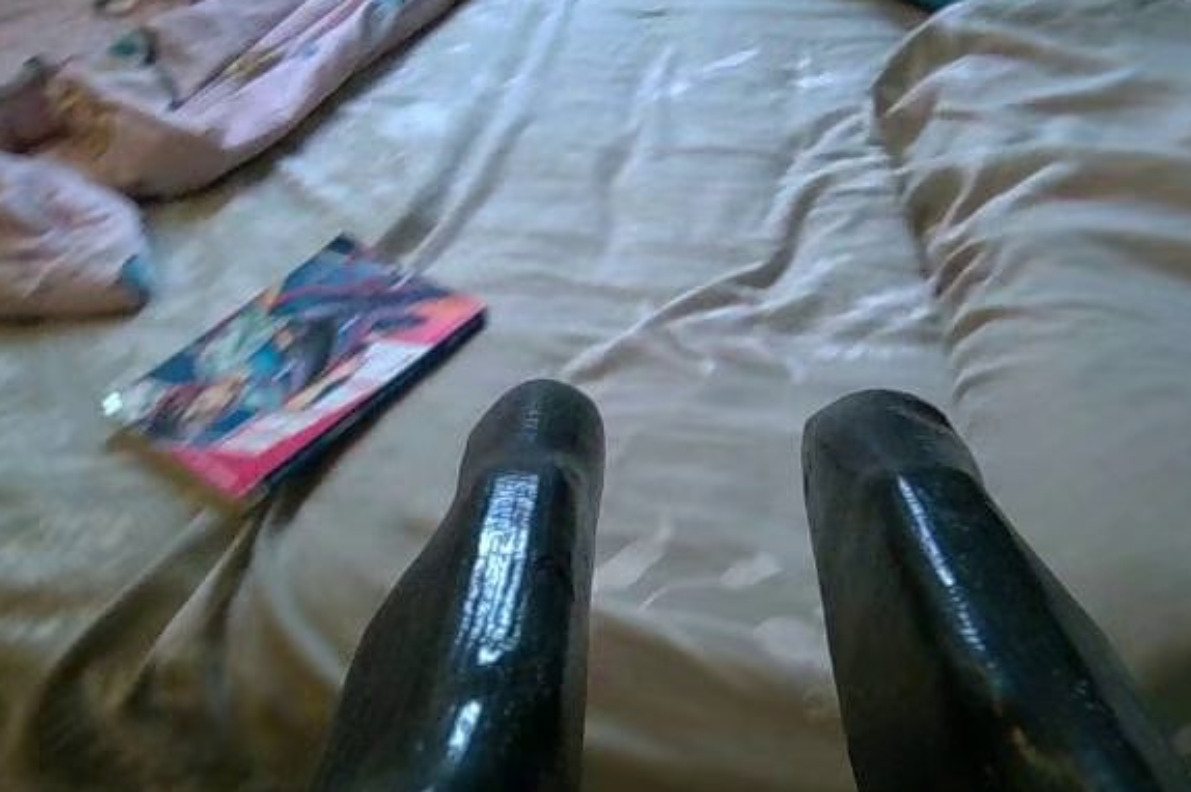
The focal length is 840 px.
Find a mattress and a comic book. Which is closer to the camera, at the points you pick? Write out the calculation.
Mattress: at (625, 152), depth ≈ 73.9 cm
Comic book: at (247, 405), depth ≈ 52.1 cm
Compare the depths: 52.1 < 73.9
Closer: comic book
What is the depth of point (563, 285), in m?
0.61
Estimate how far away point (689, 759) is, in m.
0.39
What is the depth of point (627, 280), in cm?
60.9
